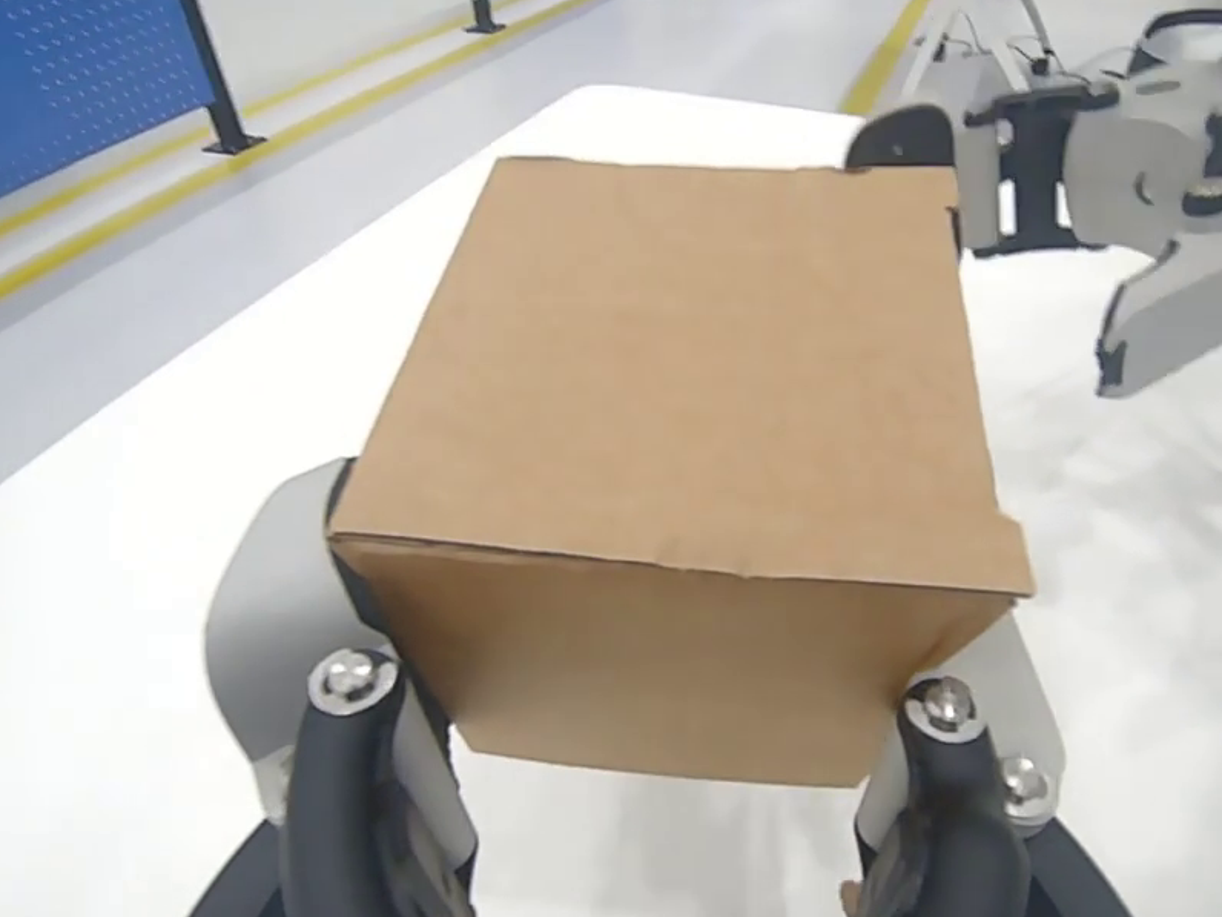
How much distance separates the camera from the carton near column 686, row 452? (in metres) 0.089 m
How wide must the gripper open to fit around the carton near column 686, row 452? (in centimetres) 7.7 cm
